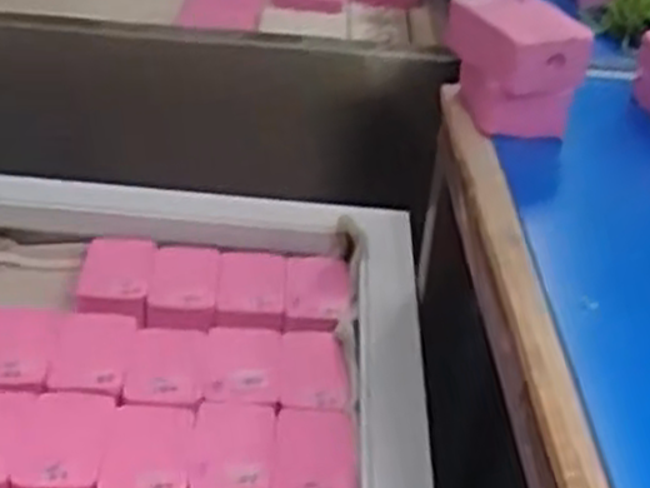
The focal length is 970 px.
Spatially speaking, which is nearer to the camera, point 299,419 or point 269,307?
point 299,419

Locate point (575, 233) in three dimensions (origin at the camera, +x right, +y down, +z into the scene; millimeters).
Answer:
(111, -5, 430)

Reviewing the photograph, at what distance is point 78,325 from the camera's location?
2.006 ft

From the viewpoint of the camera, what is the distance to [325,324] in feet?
2.098

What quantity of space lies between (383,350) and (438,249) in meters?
0.075

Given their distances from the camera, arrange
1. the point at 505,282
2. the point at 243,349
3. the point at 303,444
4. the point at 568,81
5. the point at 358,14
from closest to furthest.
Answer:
the point at 505,282, the point at 568,81, the point at 303,444, the point at 243,349, the point at 358,14

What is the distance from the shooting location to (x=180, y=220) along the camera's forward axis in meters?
0.713

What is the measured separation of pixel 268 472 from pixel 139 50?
449 mm

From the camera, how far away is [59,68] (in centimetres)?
88.1

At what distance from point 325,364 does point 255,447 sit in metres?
0.086

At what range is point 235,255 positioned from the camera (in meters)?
0.705

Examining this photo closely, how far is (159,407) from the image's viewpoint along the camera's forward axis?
21.95 inches

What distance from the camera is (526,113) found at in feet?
1.630

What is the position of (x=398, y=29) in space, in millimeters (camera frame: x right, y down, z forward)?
(76, -221, 1019)

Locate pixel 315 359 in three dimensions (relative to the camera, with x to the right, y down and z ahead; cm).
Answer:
(-0.6, 7.3, 60.9)

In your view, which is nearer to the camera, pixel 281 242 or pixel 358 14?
pixel 281 242

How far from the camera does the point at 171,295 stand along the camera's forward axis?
2.142 feet

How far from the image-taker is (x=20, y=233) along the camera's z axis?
2.321 feet

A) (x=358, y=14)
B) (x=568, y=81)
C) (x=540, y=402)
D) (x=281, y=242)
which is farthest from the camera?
(x=358, y=14)

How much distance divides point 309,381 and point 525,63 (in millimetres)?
232

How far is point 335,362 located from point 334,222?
0.460 ft

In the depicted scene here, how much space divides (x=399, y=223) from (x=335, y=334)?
13.1cm

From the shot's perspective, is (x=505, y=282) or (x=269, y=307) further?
(x=269, y=307)
